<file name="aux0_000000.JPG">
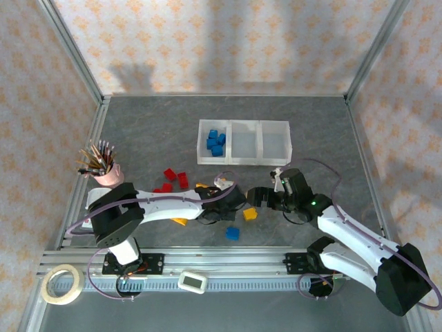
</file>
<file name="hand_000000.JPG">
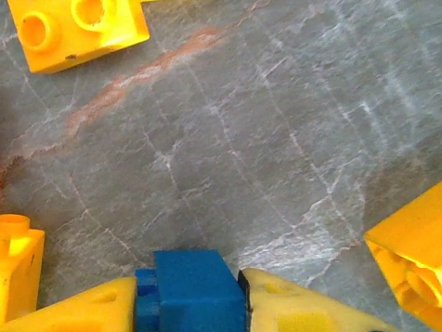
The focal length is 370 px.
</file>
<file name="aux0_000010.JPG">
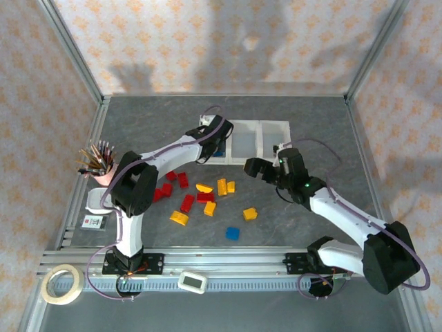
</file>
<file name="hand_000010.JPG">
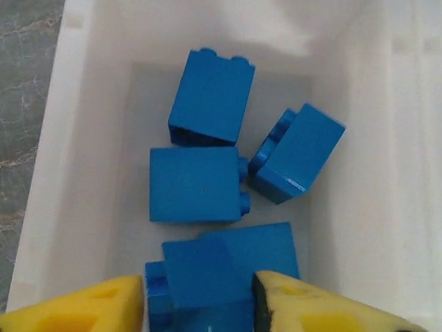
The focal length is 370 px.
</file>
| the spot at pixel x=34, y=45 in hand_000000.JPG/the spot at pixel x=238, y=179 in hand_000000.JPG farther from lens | the spot at pixel x=238, y=179 in hand_000000.JPG |
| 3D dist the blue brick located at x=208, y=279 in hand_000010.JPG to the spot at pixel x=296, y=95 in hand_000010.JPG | 13.2 cm |
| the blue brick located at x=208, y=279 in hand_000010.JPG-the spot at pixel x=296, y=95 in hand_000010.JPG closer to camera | the blue brick located at x=208, y=279 in hand_000010.JPG |
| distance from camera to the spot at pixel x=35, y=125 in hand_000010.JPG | 18.8 cm |
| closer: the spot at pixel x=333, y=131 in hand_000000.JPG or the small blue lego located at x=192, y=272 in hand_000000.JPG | the small blue lego located at x=192, y=272 in hand_000000.JPG |
